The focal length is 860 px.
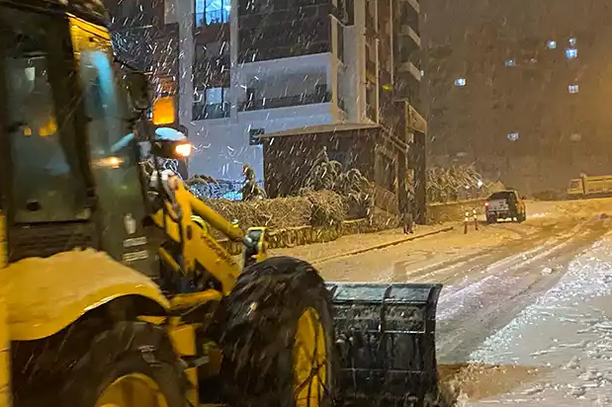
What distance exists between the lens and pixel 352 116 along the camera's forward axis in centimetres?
5703

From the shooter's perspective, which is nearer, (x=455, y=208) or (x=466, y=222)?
(x=466, y=222)

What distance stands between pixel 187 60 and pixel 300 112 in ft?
29.6

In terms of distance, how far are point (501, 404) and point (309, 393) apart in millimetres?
2423

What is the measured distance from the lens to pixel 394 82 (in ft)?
238

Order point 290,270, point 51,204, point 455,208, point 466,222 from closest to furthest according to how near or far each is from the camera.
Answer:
point 51,204
point 290,270
point 466,222
point 455,208

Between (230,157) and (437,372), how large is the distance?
47455 millimetres

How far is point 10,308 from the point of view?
324 centimetres

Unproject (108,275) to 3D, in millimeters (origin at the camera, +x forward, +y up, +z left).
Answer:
(3826, -323, 894)

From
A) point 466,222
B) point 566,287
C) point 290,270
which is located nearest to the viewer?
point 290,270

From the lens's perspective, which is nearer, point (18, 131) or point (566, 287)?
point (18, 131)

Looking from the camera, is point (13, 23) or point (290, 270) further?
point (290, 270)

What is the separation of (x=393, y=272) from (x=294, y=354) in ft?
46.7

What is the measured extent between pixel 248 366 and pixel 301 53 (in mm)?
48747

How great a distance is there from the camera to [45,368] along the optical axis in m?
3.30

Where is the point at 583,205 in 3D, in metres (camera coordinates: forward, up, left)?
(62.87, -0.33, -18.62)

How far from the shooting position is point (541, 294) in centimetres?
1553

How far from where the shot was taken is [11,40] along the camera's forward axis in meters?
3.79

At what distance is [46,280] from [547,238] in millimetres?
28786

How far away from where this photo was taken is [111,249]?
433cm

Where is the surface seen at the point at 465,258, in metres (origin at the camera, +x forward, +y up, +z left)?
(23.24, -1.46, -4.04)

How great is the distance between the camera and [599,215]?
159 ft

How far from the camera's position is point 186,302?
523 centimetres
